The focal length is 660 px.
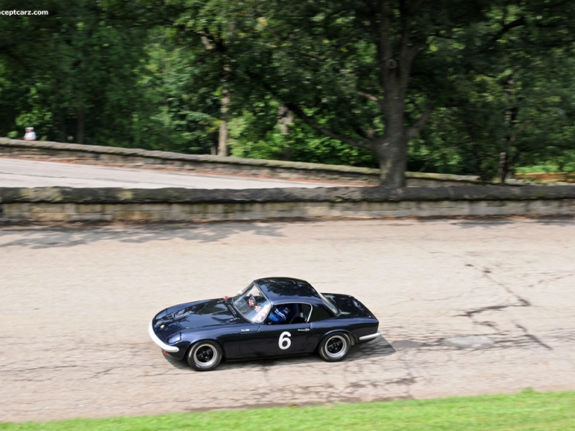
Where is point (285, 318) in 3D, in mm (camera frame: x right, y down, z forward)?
(-30, 1503, 9570)

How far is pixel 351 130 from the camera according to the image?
21.3m

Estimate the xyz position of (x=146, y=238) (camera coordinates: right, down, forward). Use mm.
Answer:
(-3229, 534, 15094)

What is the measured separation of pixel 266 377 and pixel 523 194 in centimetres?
1140

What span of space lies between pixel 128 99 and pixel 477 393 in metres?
26.0

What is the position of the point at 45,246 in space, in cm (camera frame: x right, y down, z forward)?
(-523, 66, 1424)

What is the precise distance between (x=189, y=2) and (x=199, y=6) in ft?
1.03

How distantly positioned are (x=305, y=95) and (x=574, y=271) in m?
8.75

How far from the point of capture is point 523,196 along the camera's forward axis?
17.9 metres

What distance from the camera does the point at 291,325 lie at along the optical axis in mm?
9553

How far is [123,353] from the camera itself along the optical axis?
9.64 meters

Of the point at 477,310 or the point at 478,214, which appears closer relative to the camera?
the point at 477,310

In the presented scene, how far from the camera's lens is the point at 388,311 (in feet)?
37.9

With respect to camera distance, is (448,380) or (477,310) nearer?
(448,380)

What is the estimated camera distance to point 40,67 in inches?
772

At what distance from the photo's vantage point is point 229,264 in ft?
44.8

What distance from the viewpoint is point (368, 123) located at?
21.0 m

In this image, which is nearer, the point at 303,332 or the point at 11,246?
the point at 303,332

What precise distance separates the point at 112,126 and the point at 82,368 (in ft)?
81.2

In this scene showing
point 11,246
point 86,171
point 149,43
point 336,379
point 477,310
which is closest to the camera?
point 336,379

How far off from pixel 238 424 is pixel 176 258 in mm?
6880

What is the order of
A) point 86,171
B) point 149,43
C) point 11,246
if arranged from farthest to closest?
point 149,43 → point 86,171 → point 11,246

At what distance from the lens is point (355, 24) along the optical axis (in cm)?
1945
